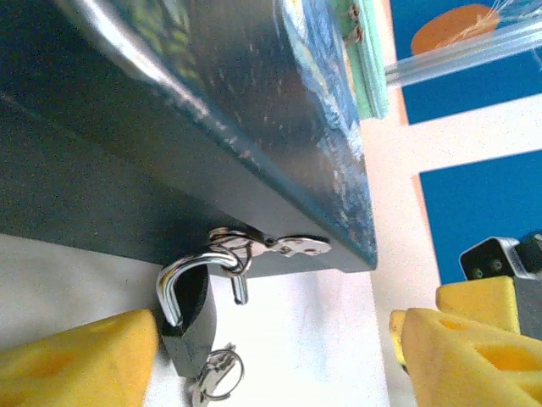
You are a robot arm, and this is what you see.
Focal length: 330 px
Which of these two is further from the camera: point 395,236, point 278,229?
point 395,236
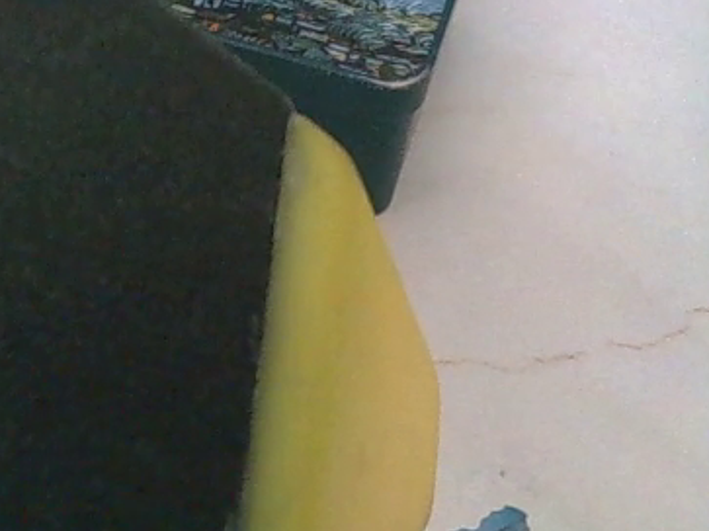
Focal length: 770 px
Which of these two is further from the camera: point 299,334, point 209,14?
point 209,14
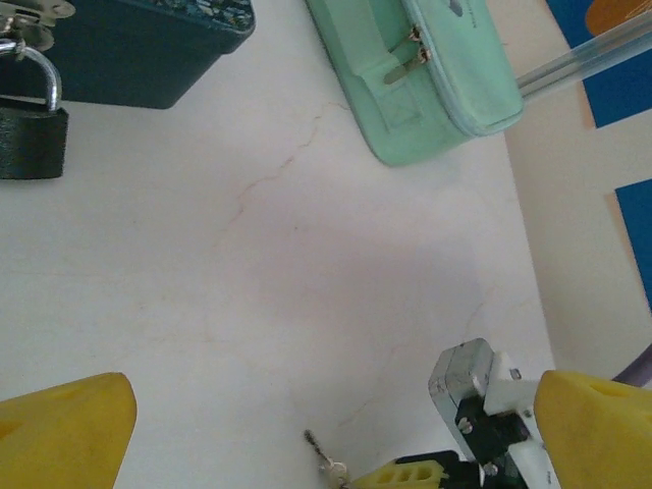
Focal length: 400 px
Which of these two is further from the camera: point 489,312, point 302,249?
point 489,312
